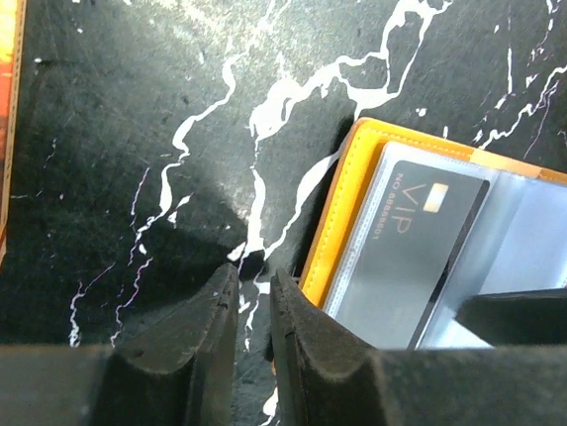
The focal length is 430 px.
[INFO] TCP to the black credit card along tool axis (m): 0.026
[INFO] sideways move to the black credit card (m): 0.067 to the right
